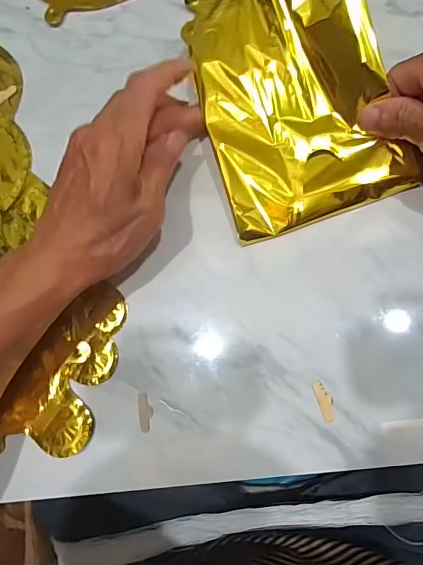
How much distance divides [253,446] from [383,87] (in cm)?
25.3

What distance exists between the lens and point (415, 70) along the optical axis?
25.1cm

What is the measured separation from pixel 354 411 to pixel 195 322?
0.411 ft

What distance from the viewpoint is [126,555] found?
0.44 m

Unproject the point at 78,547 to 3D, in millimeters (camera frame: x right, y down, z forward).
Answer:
(-150, 300, 454)

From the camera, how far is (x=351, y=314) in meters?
0.28

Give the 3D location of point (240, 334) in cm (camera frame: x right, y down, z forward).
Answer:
(2.1, 3.8, 29.3)

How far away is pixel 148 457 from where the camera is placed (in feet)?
0.94

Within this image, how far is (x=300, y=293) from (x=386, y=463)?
0.12 m

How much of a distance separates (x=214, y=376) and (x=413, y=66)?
23.3 cm

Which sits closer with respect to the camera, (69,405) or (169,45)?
(69,405)

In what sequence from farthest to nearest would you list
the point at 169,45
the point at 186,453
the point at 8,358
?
the point at 169,45
the point at 186,453
the point at 8,358

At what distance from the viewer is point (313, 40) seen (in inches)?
11.28

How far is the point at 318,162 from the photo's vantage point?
29.3 centimetres

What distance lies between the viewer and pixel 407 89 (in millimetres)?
262

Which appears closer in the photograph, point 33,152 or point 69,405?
point 69,405

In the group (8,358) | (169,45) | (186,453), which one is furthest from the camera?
(169,45)

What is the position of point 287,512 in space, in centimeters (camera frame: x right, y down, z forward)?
(8.4, 25.4, 44.0)

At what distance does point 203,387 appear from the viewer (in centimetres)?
29.1

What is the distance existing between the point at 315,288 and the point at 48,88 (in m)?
0.27

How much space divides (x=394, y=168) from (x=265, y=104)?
99mm

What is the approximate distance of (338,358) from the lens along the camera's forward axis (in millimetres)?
279

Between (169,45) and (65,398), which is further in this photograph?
(169,45)
